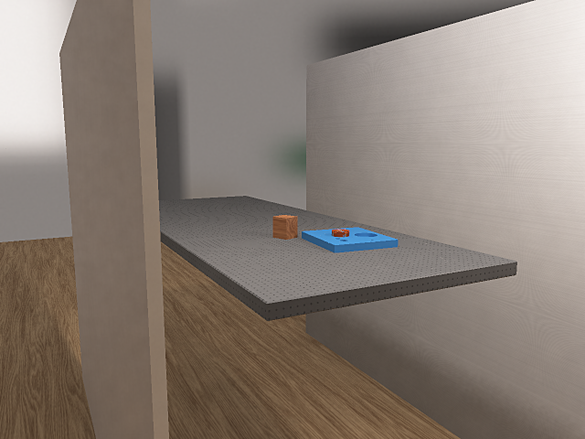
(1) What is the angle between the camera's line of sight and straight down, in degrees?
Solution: 81
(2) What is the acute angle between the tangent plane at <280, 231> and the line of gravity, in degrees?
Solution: 0
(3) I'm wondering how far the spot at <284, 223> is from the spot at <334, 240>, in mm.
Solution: 150
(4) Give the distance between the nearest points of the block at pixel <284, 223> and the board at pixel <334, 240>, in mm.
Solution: 15
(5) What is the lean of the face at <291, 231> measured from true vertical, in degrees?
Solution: 0
